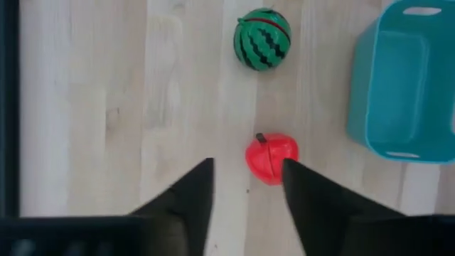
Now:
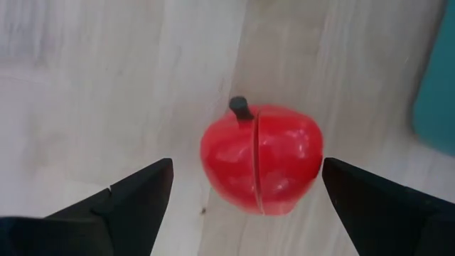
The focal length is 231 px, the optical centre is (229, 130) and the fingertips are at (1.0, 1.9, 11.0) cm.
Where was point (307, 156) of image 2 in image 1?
[291, 155]
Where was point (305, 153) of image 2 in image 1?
[290, 154]
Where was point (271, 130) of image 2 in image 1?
[275, 145]
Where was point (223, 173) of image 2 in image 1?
[256, 167]
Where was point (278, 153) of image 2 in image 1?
[278, 155]
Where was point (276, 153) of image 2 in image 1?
[277, 155]
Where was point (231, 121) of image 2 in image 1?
[257, 143]
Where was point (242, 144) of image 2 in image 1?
[263, 152]
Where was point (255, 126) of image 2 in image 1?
[268, 144]
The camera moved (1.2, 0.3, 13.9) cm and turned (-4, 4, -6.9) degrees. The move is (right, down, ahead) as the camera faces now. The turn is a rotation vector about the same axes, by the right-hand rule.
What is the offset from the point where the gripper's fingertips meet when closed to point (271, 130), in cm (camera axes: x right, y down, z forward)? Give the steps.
Same point in image 1: (275, 145)
Lens distortion: small, but the point shifts too little to triangulate reliably
Estimated depth ≈ 10.0 cm
Right of the camera = (x - centre x) · depth / focal length = (271 - 229) · 10.0 / 231 = 1.8 cm
Down from the camera = (y - centre y) · depth / focal length = (130 - 130) · 10.0 / 231 = 0.0 cm
From the fingertips = (right, down, depth) - fingertips = (1.8, 0.0, 10.0) - (1.0, 1.9, 11.0) = (0.8, -1.9, -1.0) cm
Would the fingertips close on that exact spot? no
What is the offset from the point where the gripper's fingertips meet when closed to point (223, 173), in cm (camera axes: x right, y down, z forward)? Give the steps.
Same point in image 1: (256, 167)
Lens distortion: small
Corrected for the turn = (256, 167) rotated by (4, -4, 6.9) degrees = (236, 152)
Disparity in y = 152 - 173 = -21 px
Pixels from centre = 152 - 130 = 22 px
Depth = (focal length · move down - pixels from centre · move ahead) / disparity = (231 · 0.3 - 22 · 13.9) / (-21) = (69.3 - 305.8) / (-21) = -236.5 / (-21) = 11.3 cm
Right of the camera = (x - centre x) · depth / focal length = (223 - 229) · 11.3 / 231 = -0.3 cm
Down from the camera = (y - centre y) · depth / focal length = (173 - 130) · 11.3 / 231 = 2.1 cm
From the fingertips = (right, down, depth) - fingertips = (-0.3, 2.1, 11.3) - (1.0, 1.9, 11.0) = (-1.3, 0.2, 0.3) cm
Would the fingertips close on that exact spot? yes
